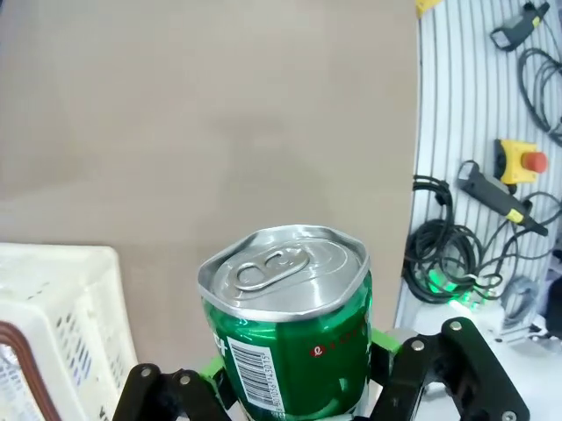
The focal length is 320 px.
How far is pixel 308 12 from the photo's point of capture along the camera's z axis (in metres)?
0.316

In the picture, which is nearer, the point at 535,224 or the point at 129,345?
the point at 129,345

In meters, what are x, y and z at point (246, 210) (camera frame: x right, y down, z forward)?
(-0.039, -0.005, 0.356)

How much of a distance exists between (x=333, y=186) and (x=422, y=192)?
0.752 ft

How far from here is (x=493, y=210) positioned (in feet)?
1.671

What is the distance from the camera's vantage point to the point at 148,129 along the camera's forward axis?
0.327 m

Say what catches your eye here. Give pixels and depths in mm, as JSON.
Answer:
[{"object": "can", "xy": [286, 338], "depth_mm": 85}]

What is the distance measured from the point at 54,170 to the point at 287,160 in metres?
0.290

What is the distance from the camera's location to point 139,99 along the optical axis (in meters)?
0.319

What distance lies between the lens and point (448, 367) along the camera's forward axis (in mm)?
91

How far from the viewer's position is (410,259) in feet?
1.616

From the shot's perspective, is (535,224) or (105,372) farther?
(535,224)

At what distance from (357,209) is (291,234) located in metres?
0.266

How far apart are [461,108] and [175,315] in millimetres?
560

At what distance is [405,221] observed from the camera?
376mm

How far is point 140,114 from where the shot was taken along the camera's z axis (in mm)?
323

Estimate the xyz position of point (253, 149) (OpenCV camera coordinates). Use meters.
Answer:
(-0.031, -0.073, 0.343)

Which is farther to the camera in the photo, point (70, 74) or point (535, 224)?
point (535, 224)
